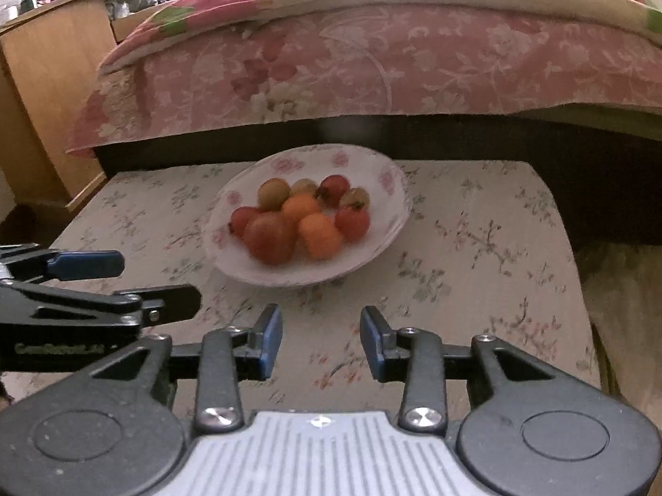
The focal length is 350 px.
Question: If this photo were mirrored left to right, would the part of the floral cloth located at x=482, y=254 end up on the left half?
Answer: yes

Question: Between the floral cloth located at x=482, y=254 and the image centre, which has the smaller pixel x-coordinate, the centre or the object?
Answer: the centre

